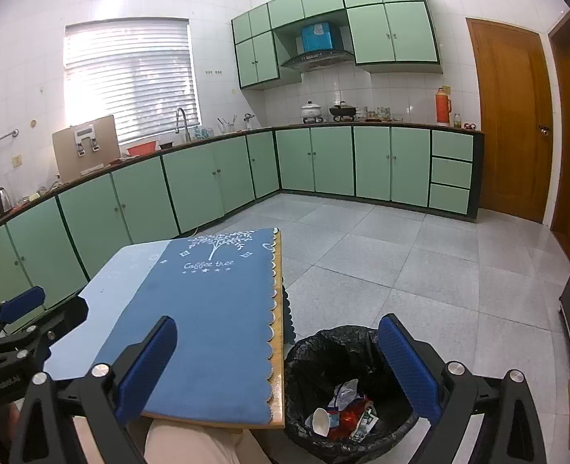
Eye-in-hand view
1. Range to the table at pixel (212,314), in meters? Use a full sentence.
The table at pixel (212,314) lies at roughly 0.429 m from the camera.
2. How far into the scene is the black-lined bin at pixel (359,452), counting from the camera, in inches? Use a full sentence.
Looking through the camera, the black-lined bin at pixel (359,452) is about 12.3 in away.
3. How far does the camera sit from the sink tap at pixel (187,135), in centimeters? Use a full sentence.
The sink tap at pixel (187,135) lies at roughly 232.6 cm from the camera.
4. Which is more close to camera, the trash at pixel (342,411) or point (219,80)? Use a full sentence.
When the trash at pixel (342,411) and point (219,80) are compared by distance to the camera, the closer is the trash at pixel (342,411).
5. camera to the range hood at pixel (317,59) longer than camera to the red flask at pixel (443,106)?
Yes
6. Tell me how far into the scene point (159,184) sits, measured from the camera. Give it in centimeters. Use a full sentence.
The depth of point (159,184) is 177.1 cm.
